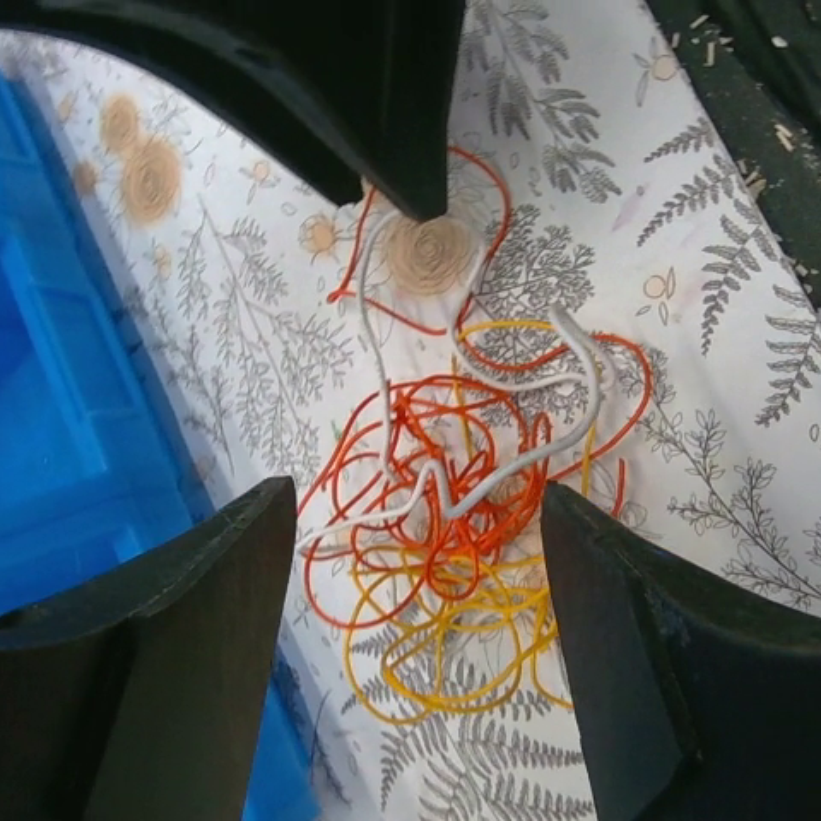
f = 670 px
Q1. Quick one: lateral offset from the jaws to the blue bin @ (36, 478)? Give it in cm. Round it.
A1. left 23cm

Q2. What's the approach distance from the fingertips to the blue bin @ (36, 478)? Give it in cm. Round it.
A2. 14cm

